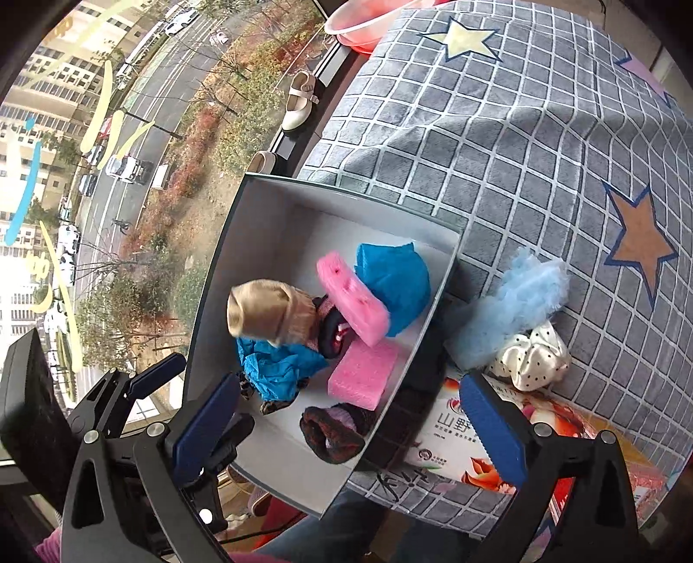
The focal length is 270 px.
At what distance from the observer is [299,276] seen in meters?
0.309

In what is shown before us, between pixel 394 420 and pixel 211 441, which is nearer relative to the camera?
pixel 211 441

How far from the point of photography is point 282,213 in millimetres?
301

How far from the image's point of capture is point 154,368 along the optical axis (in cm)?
15.9

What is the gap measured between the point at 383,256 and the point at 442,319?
98 mm

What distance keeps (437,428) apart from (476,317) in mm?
98

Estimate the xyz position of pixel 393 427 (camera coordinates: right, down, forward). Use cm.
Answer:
(4.8, 14.6, 26.9)

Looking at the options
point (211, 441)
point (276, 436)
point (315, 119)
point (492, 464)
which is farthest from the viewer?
point (315, 119)

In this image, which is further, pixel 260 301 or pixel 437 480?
pixel 437 480

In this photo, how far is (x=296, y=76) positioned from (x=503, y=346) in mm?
940

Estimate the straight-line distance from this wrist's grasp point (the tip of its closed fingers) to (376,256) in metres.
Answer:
0.096

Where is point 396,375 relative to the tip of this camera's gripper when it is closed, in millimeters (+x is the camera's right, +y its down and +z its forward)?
(48, 46, 137)

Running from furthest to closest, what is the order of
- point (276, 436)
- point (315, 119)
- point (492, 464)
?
point (315, 119), point (276, 436), point (492, 464)

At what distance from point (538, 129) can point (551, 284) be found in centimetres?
18.8

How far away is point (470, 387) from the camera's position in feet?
0.315

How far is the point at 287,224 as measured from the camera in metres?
0.316

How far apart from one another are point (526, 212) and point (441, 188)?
9.6 cm

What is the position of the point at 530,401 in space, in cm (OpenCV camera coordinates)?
(15.7, 9.1, 18.0)

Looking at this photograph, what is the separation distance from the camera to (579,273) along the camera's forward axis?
203 mm

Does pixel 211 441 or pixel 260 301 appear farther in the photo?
pixel 260 301

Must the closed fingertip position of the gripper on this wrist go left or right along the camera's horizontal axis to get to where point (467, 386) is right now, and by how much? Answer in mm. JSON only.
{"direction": "right", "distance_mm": 48}

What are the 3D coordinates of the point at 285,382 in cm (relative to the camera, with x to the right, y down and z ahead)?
(-6.2, 8.3, 24.2)

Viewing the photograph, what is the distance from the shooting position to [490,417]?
79mm

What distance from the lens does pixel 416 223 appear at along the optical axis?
7.64 inches

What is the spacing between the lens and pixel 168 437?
60 millimetres

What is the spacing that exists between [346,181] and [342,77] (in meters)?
0.815

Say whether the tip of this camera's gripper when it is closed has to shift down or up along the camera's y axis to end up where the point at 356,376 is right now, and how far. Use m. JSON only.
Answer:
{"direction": "down", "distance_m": 0.040}
